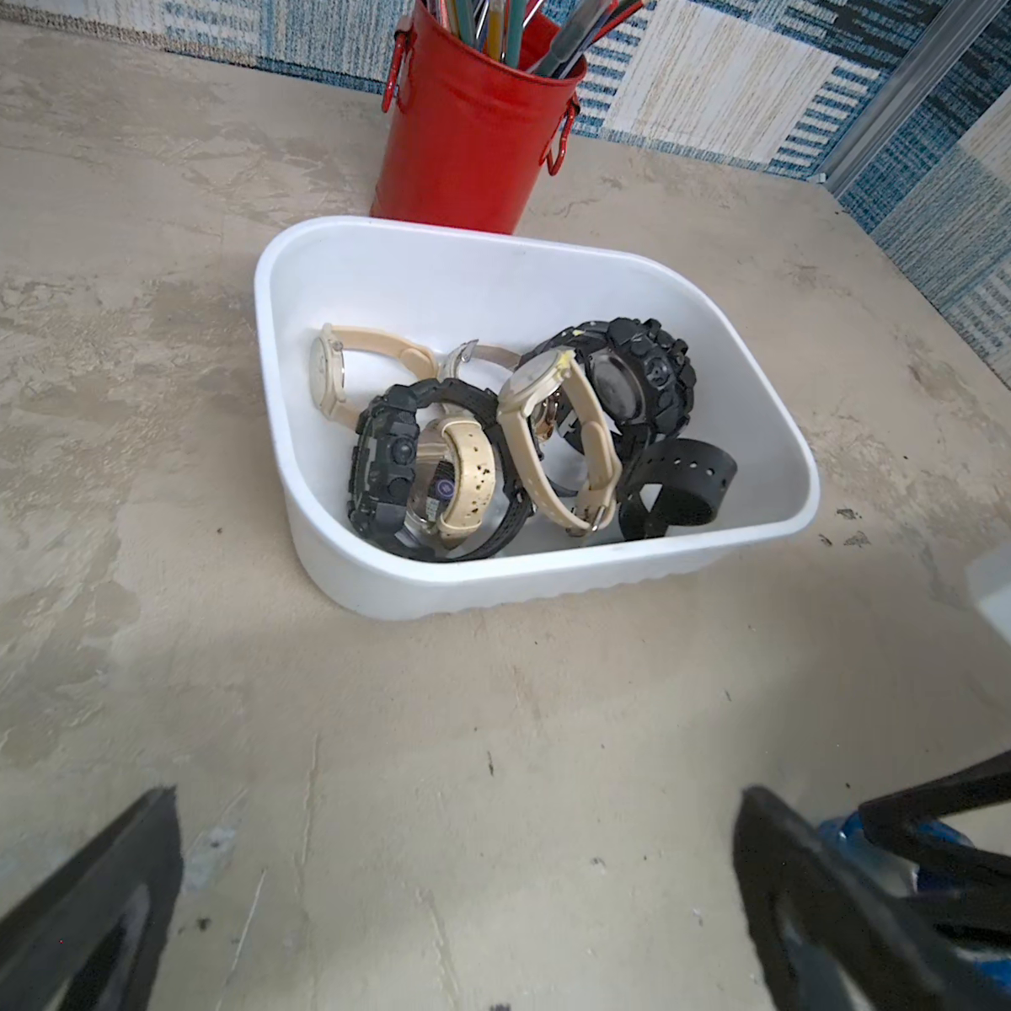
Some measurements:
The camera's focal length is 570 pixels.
Q1. At what distance from the camera does the storage box at [446, 286] appear? Report lengths in cm. Roughly is fine.
A1. 28 centimeters.

Q2. How long is it, the cream watch at [552, 373]? Report lengths in cm. Roughly is fine.
A2. 7 centimeters.

Q3. Distance of the black watch at [389, 430] from the lens? Report lengths in cm. Roughly is fine.
A3. 21 centimeters.

